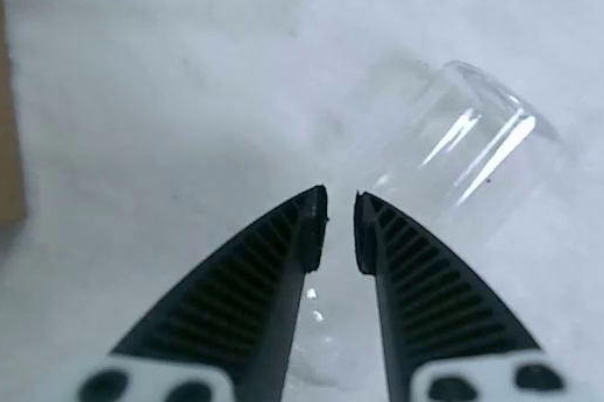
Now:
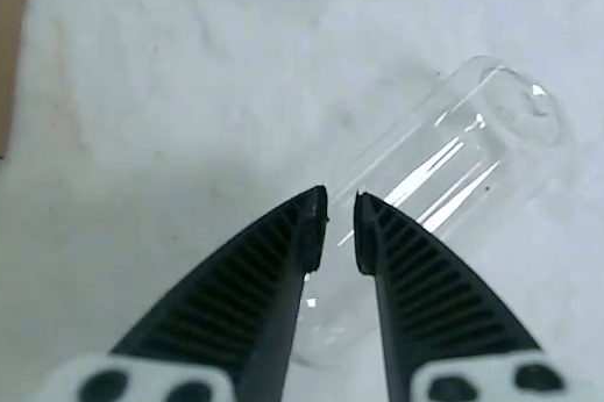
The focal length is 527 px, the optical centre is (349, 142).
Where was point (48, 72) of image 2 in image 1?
[49, 131]
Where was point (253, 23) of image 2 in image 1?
[231, 47]
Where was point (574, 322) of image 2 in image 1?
[591, 299]
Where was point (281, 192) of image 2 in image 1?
hidden
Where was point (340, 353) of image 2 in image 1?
[366, 353]
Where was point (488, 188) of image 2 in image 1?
[489, 181]
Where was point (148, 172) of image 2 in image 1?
[162, 213]
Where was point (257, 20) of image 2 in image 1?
[235, 42]
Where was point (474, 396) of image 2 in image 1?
on the gripper
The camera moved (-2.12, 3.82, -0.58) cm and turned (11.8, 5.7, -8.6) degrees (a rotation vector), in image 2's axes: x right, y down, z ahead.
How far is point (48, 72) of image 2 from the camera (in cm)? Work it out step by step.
Same point in image 1: (49, 131)
Lens distortion: small
Without the rotation = (49, 131) rotated by (-11.8, -5.7, 8.6) degrees = (-31, 190)
Shift in y = 190 - 72 = 118 px
Pixels from centre = 190 - 142 = 48 px
Depth = (focal length * move down - pixels from centre * move ahead) / shift = (527 * 3.82 - 48 * (-0.58)) / 118 = (2013.14 - (-27.84)) / 118 = 2040.98 / 118 = 17.3 cm
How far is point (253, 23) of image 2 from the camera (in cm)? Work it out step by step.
Same point in image 1: (231, 47)
Lens distortion: small
Without the rotation = (231, 47) rotated by (-11.8, -5.7, 8.6) degrees = (185, 135)
Shift in y = 135 - 23 = 112 px
Pixels from centre = 135 - 142 = -7 px
Depth = (focal length * move down - pixels from centre * move ahead) / shift = (527 * 3.82 - (-7) * (-0.58)) / 112 = (2013.14 - 4.06) / 112 = 2009.08 / 112 = 17.9 cm
